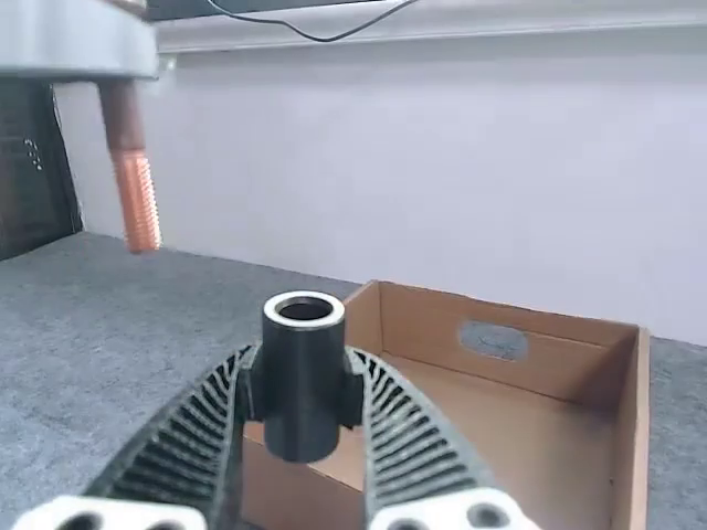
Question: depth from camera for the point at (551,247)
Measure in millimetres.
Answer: 463 millimetres

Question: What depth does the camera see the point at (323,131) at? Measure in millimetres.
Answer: 530 millimetres

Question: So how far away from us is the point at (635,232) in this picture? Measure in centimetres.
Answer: 42.6 centimetres

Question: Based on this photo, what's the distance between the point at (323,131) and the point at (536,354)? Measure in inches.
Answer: 12.5 inches

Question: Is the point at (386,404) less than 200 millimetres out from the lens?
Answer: yes

